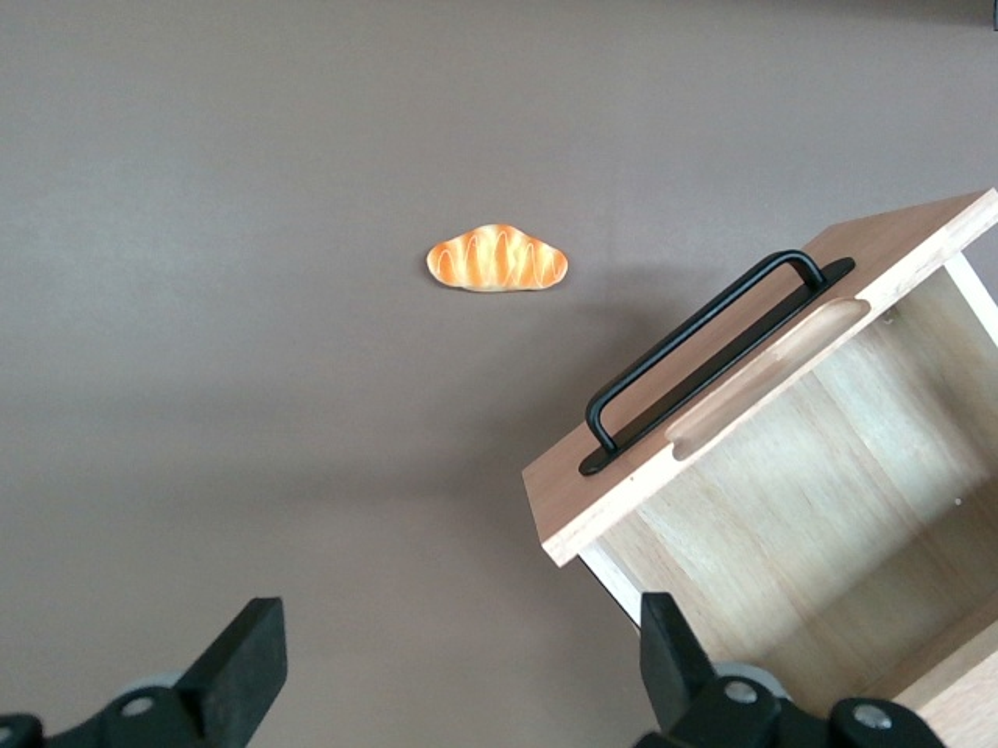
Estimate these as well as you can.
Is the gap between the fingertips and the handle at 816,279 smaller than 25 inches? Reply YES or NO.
YES
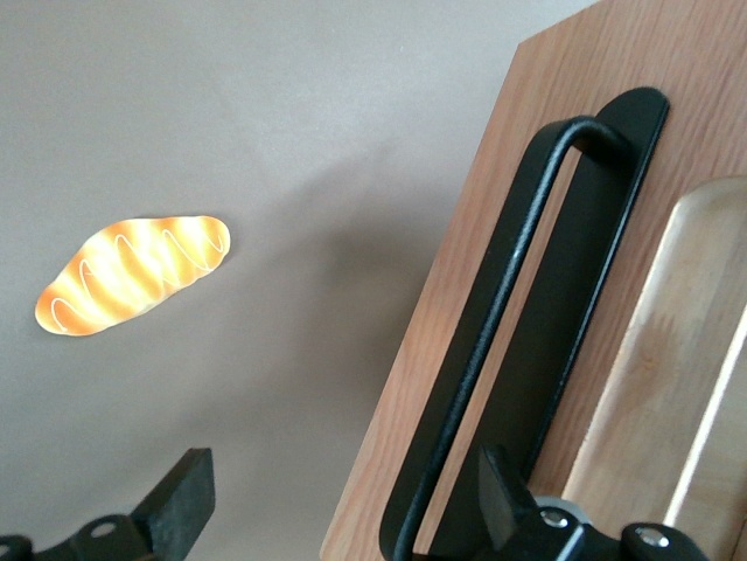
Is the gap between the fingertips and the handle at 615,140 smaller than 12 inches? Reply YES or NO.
YES
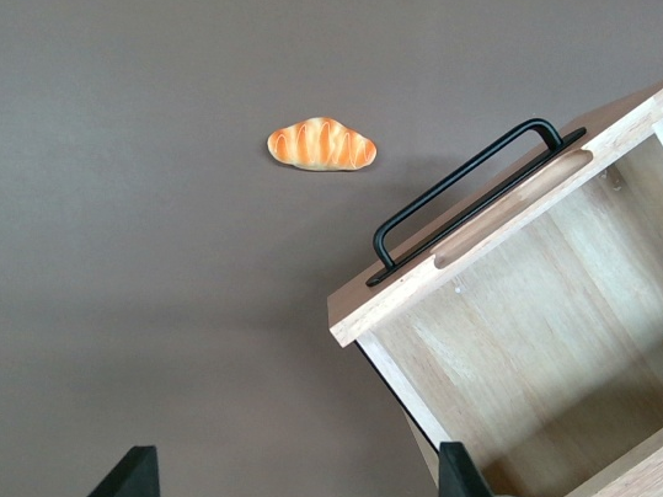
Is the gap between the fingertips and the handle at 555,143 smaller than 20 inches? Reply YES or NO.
YES
